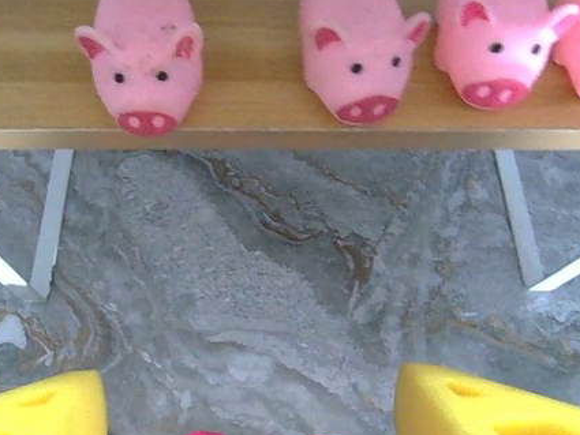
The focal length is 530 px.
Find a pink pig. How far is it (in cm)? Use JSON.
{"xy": [143, 41], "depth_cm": 14.1}
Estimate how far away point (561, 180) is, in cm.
33.5
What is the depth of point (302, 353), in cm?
28.7
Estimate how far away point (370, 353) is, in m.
0.286
